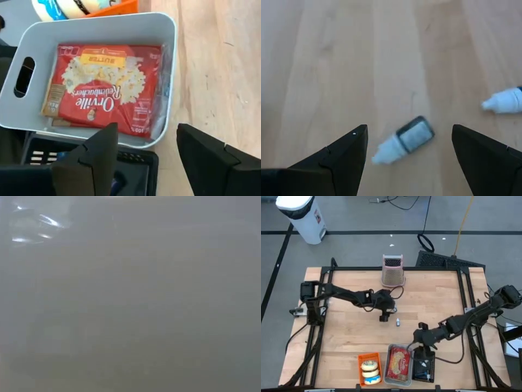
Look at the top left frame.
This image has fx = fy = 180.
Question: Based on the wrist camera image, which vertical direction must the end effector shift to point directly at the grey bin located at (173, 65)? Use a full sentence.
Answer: For the fingers to point right at the grey bin located at (173, 65), the wrist-cam view says move up.

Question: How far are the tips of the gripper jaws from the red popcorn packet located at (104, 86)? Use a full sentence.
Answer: The Euclidean distance from the gripper fingertips to the red popcorn packet located at (104, 86) is 0.114 m.

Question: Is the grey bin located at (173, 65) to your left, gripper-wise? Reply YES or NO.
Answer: NO

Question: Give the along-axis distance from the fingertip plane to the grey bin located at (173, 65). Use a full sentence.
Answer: Ignoring sideways offset, the grey bin located at (173, 65) is ahead of the fingertips along the gripper's axis by 0.060 m.

